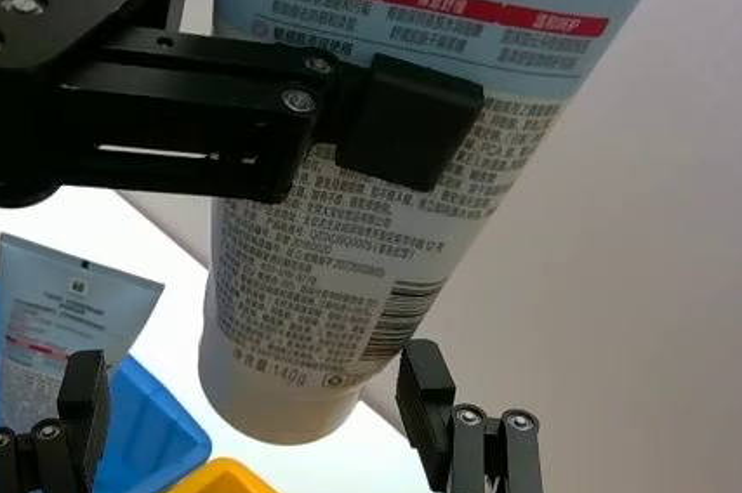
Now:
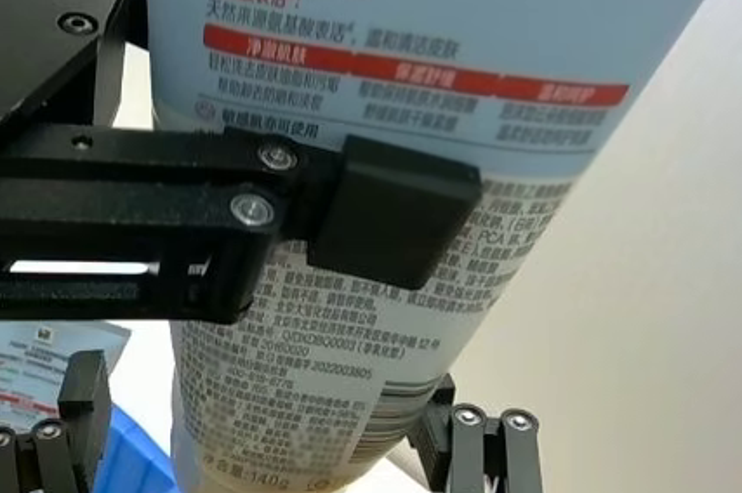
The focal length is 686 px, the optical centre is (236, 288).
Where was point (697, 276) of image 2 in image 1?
[730, 263]
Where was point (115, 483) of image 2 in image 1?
[139, 444]
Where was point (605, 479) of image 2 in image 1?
[625, 465]
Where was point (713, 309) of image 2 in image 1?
out of view
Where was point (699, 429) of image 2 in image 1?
[723, 417]
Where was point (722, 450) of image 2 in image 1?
out of view
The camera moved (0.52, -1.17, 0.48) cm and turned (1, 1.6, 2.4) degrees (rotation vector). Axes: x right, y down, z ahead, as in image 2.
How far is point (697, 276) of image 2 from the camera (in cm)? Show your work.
Same point in image 1: (730, 263)
Lens distortion: too large to triangulate
Estimated depth ≈ 37.2 cm
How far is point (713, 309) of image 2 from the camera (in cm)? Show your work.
Same point in image 1: out of view, so can't triangulate
Estimated depth ≈ 37.0 cm
